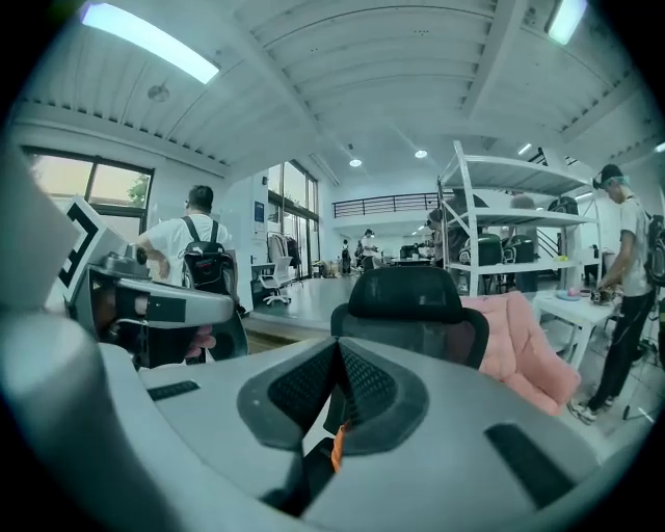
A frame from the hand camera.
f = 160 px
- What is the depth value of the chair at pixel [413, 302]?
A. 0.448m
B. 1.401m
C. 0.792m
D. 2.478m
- A
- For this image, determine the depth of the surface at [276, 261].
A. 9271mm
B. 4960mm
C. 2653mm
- C
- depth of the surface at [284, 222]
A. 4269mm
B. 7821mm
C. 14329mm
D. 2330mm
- A
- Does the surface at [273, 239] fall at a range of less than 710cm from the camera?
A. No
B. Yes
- B
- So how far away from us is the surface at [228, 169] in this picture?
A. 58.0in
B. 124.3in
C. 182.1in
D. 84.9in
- D
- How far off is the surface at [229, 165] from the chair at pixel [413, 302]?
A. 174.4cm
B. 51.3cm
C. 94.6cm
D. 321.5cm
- D
